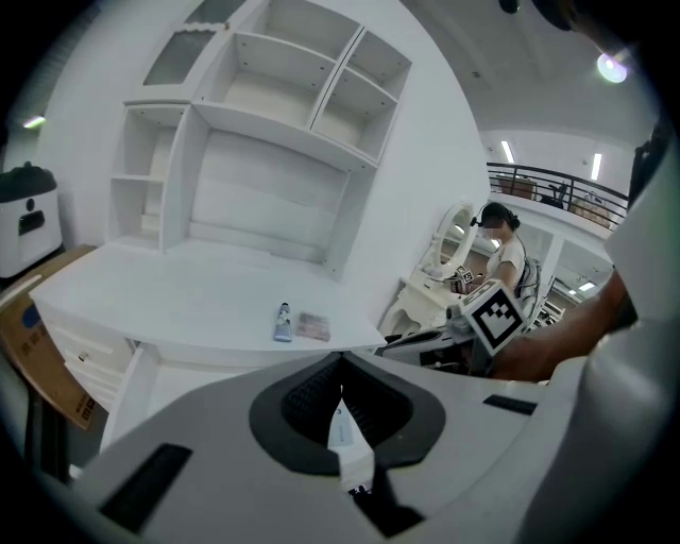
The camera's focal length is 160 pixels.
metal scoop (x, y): not visible
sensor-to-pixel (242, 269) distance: 51.4 centimeters
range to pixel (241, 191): 60.8 centimeters
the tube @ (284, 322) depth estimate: 34.1 centimeters
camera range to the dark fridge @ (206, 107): no dark fridge in this image
